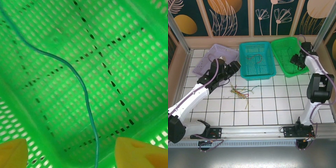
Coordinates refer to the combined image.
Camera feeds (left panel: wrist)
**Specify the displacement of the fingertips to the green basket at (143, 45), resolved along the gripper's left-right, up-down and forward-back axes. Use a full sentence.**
Reaching the green basket at (143, 45) means the fingers travel 0.083 meters to the right, 0.029 meters up and 0.120 meters forward.

